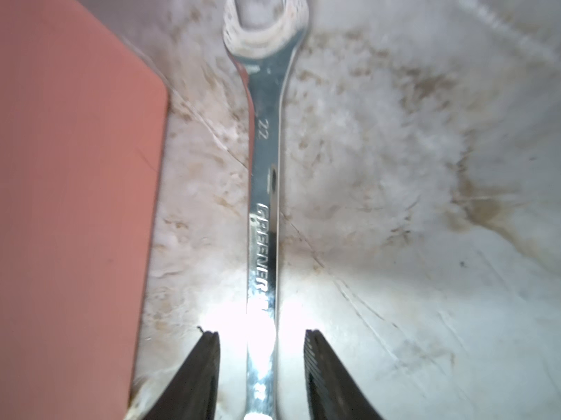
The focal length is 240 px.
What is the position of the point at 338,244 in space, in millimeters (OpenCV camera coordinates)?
(30, 17, 128)

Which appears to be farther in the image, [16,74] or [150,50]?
[150,50]

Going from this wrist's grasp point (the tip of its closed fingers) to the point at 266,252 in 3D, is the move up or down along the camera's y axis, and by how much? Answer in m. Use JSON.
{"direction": "up", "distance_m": 0.028}

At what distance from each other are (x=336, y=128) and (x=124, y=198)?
0.109 m

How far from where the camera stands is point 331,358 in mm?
78

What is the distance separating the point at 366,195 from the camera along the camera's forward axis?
0.124 m

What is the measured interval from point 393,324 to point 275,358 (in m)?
0.068

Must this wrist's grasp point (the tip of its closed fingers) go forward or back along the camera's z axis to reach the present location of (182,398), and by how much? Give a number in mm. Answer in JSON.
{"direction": "back", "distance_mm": 35}

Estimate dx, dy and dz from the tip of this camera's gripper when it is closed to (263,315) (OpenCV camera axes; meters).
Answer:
(-0.004, 0.007, 0.042)

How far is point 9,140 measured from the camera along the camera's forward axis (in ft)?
0.191

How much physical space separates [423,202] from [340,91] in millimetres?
65

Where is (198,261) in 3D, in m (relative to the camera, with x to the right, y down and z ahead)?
(-0.050, 0.029, 0.140)

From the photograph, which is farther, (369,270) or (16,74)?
(369,270)

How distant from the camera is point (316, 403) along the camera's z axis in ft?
0.273

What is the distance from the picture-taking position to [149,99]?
0.373 ft

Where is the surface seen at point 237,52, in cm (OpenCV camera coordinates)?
(-2.3, -7.8, 12.3)

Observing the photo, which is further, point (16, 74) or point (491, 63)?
point (491, 63)

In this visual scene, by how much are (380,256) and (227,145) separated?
98 millimetres

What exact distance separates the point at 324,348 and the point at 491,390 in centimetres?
10.9

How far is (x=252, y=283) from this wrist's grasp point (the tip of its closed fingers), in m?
0.043

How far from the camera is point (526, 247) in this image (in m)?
0.118

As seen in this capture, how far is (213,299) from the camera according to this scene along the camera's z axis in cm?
14.1

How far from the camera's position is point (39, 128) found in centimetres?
6.5

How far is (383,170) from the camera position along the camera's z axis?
0.399 feet

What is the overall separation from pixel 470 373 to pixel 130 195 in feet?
0.627
